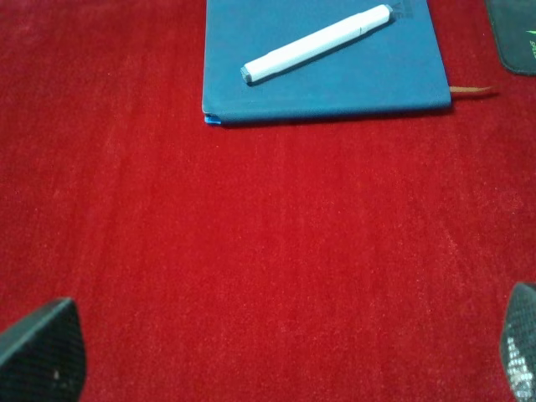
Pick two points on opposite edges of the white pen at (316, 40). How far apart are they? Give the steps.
Real size ≈ 1.8 cm
Edges: (313, 33), (321, 52)
Size in pixels = sqrt((321 - 313)^2 + (52 - 33)^2) = 21 px
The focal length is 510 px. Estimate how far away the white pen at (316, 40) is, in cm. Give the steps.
Depth = focal length * real size / size in pixels = 510 * 1.8 / 21 = 43.7 cm
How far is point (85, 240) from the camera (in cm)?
39.5
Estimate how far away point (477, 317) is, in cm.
34.5
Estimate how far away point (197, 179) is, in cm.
41.7
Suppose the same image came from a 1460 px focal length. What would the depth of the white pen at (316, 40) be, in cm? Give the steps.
Depth = focal length * real size / size in pixels = 1460 * 1.8 / 21 = 125.1 cm
